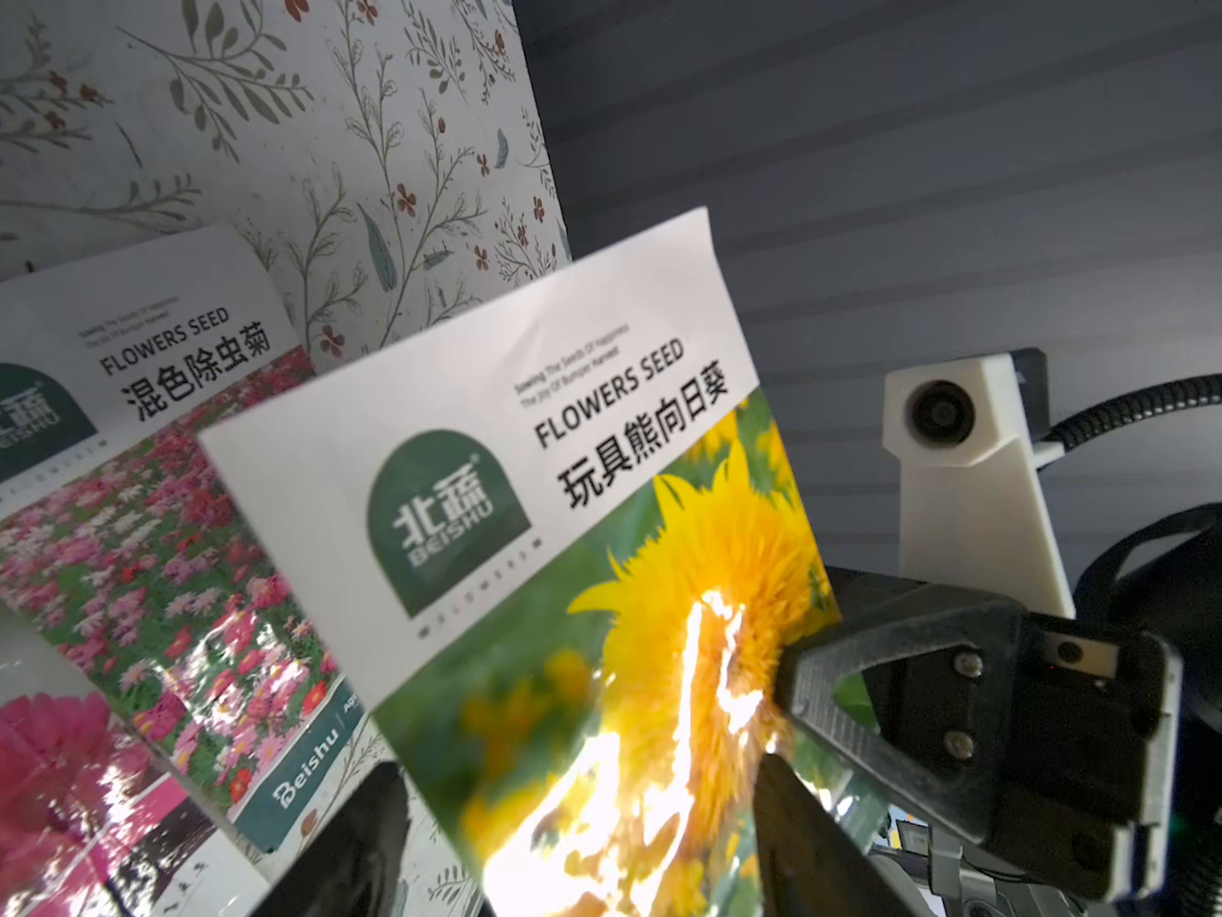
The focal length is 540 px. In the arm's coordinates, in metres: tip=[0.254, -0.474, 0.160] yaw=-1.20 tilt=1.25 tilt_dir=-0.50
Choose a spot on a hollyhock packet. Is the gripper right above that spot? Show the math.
Hollyhock packet: pixel (1, 830)
Spot straight below the gripper: (115, 716)
Offset right in the picture ~ -0.021 m
Offset up in the picture ~ -0.020 m
Picture right, in the arm's axes = (cos(yaw), sin(yaw)) = (cos(-1.20), sin(-1.20)) = (0.362, -0.932)
Picture up, in the arm's axes = (-sin(yaw), cos(yaw)) = (0.932, 0.362)
Move = offset right * picture right + offset up * picture up = -0.021 * (0.362, -0.932) + (-0.020) * (0.932, 0.362) = (-0.026, 0.012) m
Goal = tip + move = (0.254, -0.474) + (-0.026, 0.012) = (0.228, -0.462) m
Distance to move = sqrt((-0.026)**2 + 0.012**2) = 0.029 m
Lined up (within 0.02 m)? 0.029 >= 0.02, so no
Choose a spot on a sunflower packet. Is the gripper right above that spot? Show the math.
Sunflower packet: pixel (518, 502)
Spot straight below the gripper: (115, 716)
Offset right in the picture ~ -0.012 m (as if seen from straight overhead; perspective puts the point's pixel right of the landing spot)
Offset up in the picture ~ 0.046 m
Picture right, in the arm's axes = (cos(yaw), sin(yaw)) = (cos(-1.20), sin(-1.20)) = (0.362, -0.932)
Picture up, in the arm's axes = (-sin(yaw), cos(yaw)) = (0.932, 0.362)
Move = offset right * picture right + offset up * picture up = -0.012 * (0.362, -0.932) + 0.046 * (0.932, 0.362) = (0.039, 0.028) m
Goal = tip + move = (0.254, -0.474) + (0.039, 0.028) = (0.293, -0.446) m
Distance to move = sqrt(0.039**2 + 0.028**2) = 0.048 m
Lined up (within 0.02 m)? 0.048 >= 0.02, so no
